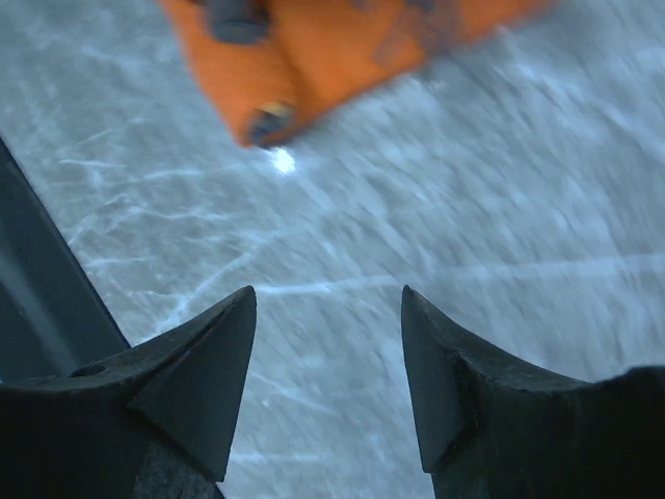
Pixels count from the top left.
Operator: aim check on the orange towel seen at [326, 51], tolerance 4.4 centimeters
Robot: Yes.
